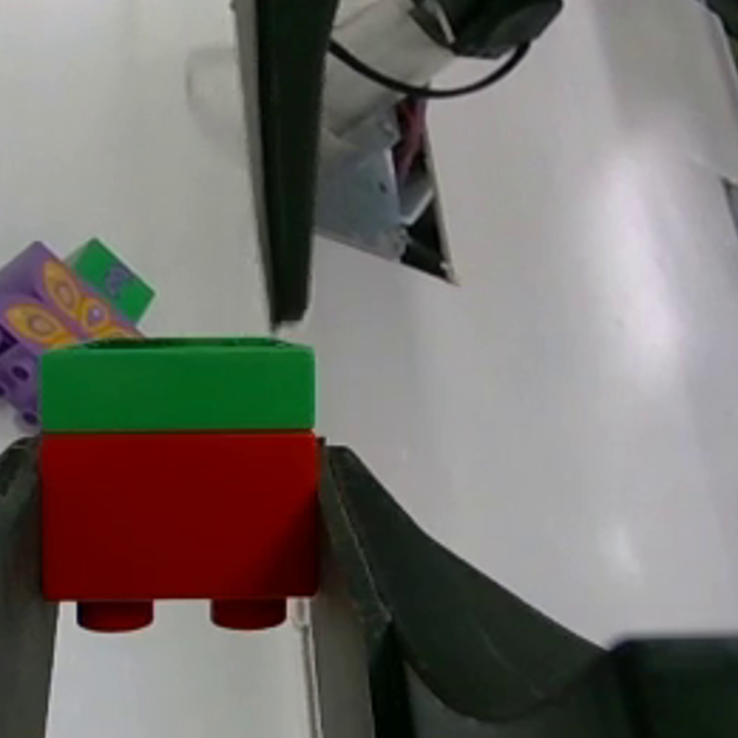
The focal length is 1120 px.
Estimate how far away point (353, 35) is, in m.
0.523
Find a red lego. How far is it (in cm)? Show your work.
Position in the image: (151, 515)
Opposite edges: (180, 432), (180, 597)
Size in the image = 597 - 432 = 165 px
Actual size ≈ 1.9 cm
Distance = focal length · actual size / size in the image = 1120 · 1.9 / 165 = 12.9 cm
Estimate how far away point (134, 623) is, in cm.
13.0
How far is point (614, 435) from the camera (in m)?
0.639
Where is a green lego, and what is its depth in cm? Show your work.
Position in the image: (239, 381)
Opposite edges: (40, 386), (313, 383)
Size in the image = √((313 - 40)² + (386 - 383)²) = 273 px
Actual size ≈ 3.1 cm
Distance = focal length · actual size / size in the image = 1120 · 3.1 / 273 = 12.7 cm
